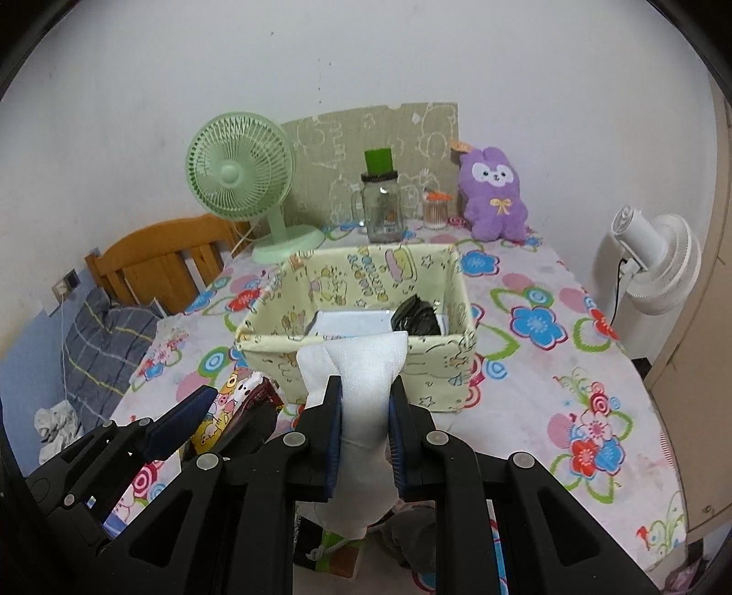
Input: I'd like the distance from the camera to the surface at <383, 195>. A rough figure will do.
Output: 491 millimeters
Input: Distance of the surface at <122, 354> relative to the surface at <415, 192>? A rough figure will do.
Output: 1011 millimeters
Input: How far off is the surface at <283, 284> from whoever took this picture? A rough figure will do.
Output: 301 millimeters
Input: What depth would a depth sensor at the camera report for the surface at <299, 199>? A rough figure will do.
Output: 658 millimeters
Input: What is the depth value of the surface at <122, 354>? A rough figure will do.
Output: 671 millimeters
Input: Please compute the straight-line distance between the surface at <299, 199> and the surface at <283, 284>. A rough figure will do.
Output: 446 millimeters
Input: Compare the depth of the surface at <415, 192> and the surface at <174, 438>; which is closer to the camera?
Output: the surface at <174, 438>
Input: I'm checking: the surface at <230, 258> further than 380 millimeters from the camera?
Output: yes
